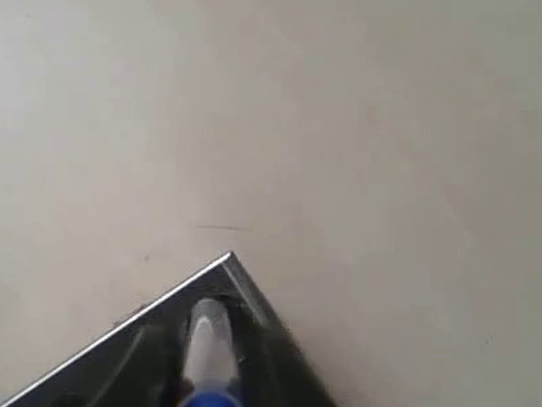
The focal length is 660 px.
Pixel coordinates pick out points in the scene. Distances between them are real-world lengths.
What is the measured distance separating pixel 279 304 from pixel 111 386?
0.198 meters

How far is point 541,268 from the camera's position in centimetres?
29.4

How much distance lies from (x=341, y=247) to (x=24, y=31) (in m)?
0.186

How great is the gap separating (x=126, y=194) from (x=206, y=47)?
0.270 ft

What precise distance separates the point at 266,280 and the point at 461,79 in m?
0.131

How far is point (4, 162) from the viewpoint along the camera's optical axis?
29.9 centimetres

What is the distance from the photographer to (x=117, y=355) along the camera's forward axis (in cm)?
19.4

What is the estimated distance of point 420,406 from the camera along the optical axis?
10.91 inches

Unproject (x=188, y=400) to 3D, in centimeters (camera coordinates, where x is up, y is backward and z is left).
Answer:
(-3.0, -10.1, 1.3)

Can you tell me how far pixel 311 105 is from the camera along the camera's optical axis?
311 millimetres

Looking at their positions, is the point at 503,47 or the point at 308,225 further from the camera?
the point at 503,47

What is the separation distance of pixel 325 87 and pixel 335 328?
112 mm

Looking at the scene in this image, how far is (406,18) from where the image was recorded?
0.325 meters

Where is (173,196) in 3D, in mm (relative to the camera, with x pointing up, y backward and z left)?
(3, -297, 44)

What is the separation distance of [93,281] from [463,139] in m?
0.178

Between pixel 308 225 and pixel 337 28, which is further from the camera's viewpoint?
pixel 337 28

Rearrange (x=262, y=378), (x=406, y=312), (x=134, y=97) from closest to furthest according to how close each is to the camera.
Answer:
1. (x=262, y=378)
2. (x=406, y=312)
3. (x=134, y=97)

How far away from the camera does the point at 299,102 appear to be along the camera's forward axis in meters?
0.311

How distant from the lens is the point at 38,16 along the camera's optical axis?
1.049ft

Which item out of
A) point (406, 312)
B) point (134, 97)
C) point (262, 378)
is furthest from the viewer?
point (134, 97)

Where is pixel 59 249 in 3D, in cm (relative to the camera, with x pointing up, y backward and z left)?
(-2.1, -28.9, 9.4)

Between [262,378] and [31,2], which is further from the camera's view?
[31,2]

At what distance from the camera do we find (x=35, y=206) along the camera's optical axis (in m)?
0.294
